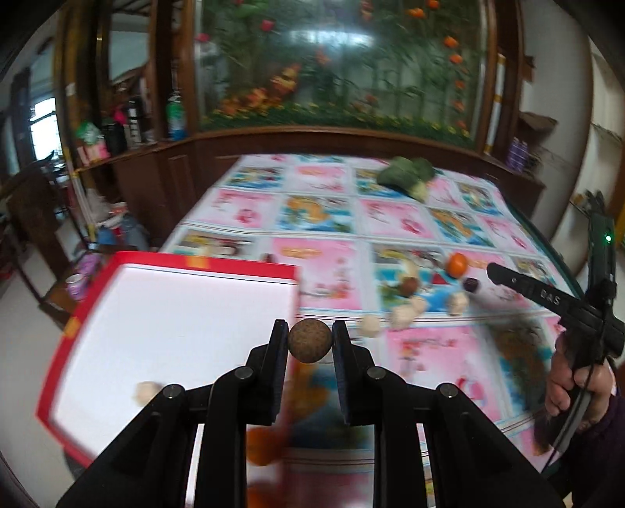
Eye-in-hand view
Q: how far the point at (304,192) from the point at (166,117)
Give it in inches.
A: approximately 51.5 in
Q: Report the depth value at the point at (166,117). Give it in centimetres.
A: approximately 108.7 cm
